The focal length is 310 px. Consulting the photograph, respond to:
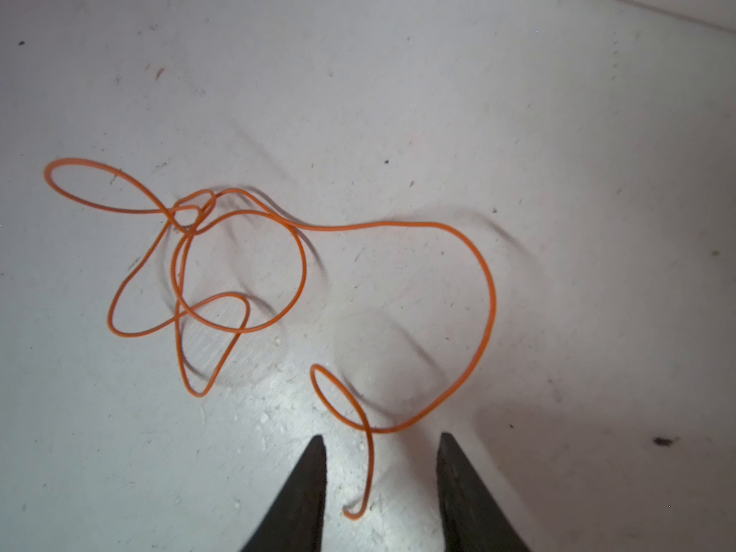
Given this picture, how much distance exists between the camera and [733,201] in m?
0.100

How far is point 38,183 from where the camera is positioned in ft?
0.689

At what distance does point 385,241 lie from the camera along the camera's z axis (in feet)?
0.438

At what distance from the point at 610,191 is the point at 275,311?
143 mm

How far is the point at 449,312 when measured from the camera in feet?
0.398

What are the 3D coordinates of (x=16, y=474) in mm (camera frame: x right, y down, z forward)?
(-193, 103, 176)

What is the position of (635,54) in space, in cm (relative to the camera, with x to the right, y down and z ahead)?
(10.3, -7.9, 11.5)

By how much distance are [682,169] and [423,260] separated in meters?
0.095

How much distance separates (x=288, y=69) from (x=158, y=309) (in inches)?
5.34

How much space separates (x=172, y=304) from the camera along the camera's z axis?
16.2cm

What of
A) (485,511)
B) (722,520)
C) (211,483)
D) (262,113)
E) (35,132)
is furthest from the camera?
(35,132)

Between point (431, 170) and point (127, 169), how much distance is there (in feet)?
0.588

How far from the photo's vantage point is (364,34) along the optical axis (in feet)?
0.501

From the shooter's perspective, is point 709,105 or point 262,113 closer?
point 709,105

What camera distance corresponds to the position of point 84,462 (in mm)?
163

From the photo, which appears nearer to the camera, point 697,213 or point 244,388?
point 697,213

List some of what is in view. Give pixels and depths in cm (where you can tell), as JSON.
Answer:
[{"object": "orange cable", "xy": [382, 225]}, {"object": "tabletop", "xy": [621, 143], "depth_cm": 11.2}]

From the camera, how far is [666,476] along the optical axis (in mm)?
95
